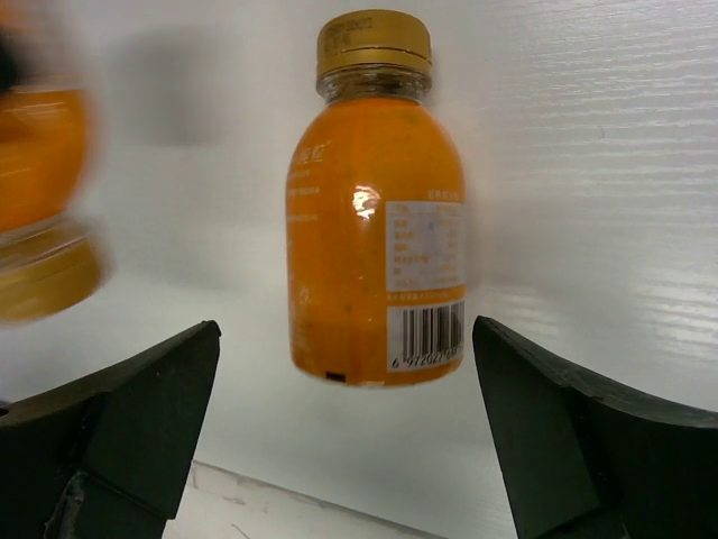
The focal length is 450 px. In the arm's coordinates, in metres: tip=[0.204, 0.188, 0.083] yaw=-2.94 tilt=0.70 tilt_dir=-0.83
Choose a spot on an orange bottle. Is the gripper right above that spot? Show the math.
Orange bottle: at (375, 180)
Spot straight below the gripper: (345, 330)
Gap right in the image ≈ 0.011 m
Gap up in the image ≈ 0.049 m
Image right, in the arm's axes = (cos(yaw), sin(yaw)) = (cos(-2.94), sin(-2.94)) = (-0.980, -0.200)
Image up, in the arm's axes = (-sin(yaw), cos(yaw)) = (0.200, -0.980)
Move = gap right · image right + gap up · image up = 0.011 · (-0.980, -0.200) + 0.049 · (0.200, -0.980) = (-0.001, -0.050) m
Goal = tip + move = (0.204, 0.188) + (-0.001, -0.050) = (0.203, 0.138) m
Length of the move = √((-0.001)² + (-0.050)²) = 0.050 m
Lined up (within 0.02 m)? 0.050 ≥ 0.02, so no
